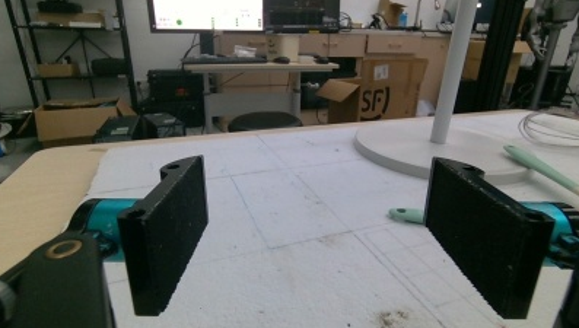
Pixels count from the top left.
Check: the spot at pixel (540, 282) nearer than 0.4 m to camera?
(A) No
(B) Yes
B
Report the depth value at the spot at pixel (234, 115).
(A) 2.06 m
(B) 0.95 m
A
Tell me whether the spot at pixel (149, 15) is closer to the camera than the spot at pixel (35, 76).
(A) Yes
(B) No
A
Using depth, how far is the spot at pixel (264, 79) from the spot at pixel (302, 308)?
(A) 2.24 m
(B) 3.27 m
A
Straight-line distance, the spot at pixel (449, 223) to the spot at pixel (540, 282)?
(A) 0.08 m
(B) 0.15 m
B
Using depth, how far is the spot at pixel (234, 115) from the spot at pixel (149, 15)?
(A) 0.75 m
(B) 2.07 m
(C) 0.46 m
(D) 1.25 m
A
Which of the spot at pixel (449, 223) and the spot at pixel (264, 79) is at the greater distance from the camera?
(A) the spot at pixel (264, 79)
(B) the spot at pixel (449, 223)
A
